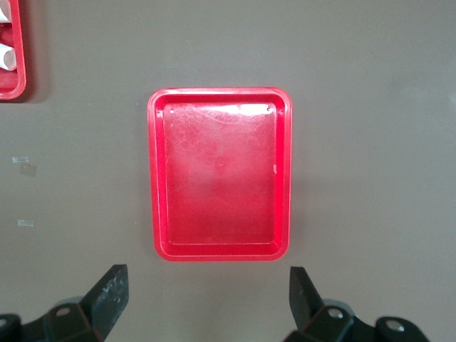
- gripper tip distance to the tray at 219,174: 39.0 cm
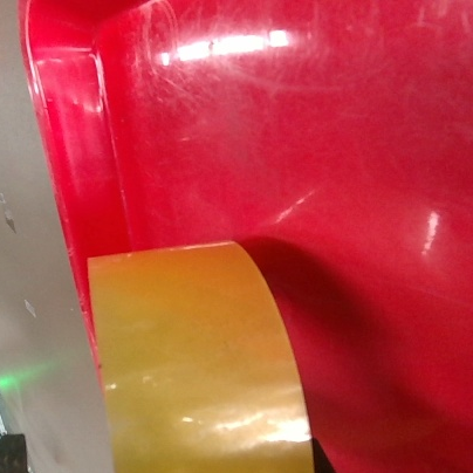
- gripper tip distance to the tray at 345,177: 11.0 cm
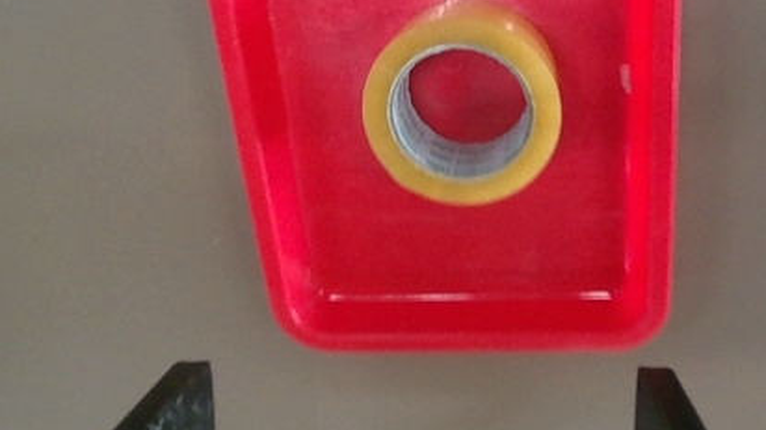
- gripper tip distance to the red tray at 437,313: 34.6 cm
